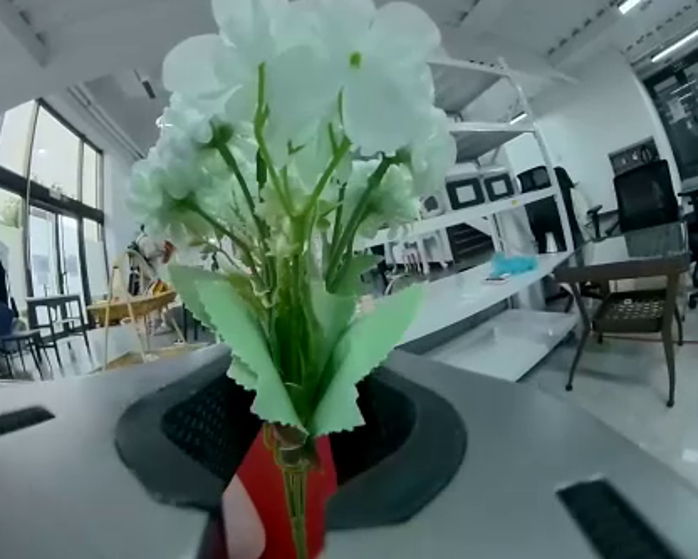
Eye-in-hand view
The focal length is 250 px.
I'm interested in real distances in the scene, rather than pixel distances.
So how far is the spot at (166, 7) from the spot at (81, 161)?
551 centimetres
Taking depth into account, what's the distance between the spot at (91, 57) and the spot at (452, 88)?
270 centimetres
checking depth order, the spot at (452, 88) or the spot at (99, 120) nearer the camera?
the spot at (452, 88)
